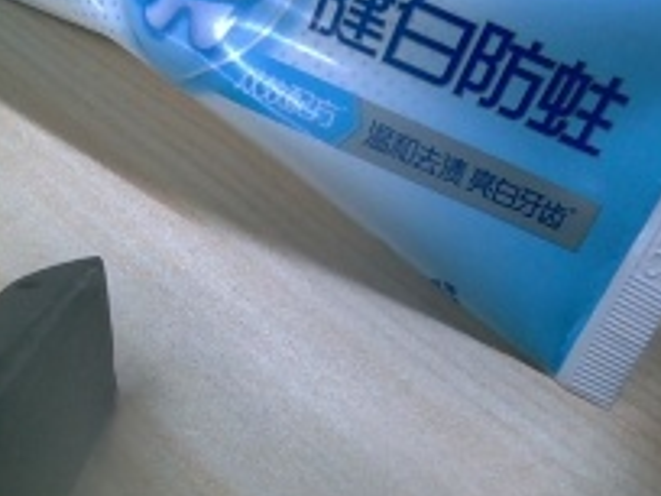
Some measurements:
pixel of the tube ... (416, 108)
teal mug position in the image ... Not found.
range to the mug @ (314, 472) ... Not visible.
